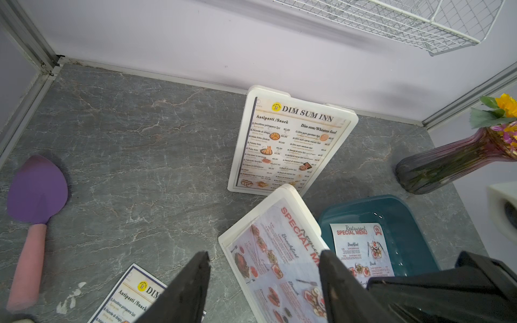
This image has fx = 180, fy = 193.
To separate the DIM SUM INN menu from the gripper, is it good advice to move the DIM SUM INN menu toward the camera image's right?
yes
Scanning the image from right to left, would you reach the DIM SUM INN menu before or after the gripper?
before
